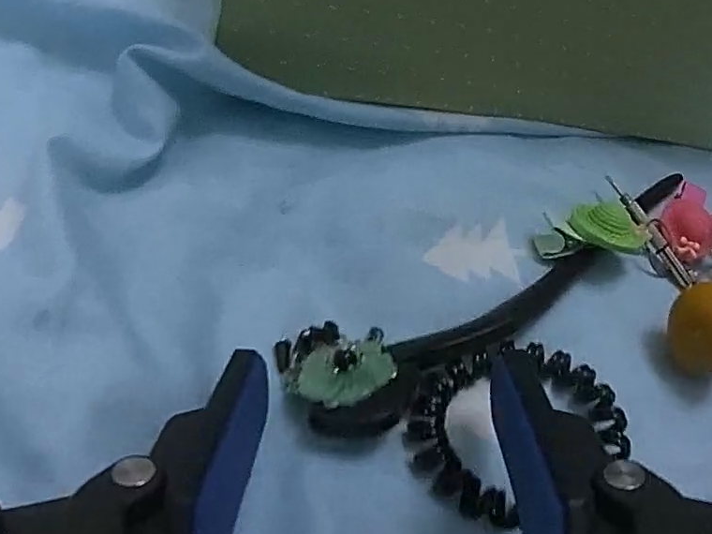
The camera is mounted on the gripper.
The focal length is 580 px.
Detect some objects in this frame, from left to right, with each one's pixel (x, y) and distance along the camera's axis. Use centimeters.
green hair clip: [346, 373], 12.3 cm
black coiled hair tie: [435, 457], 12.1 cm
green hair clip: [600, 224], 16.5 cm

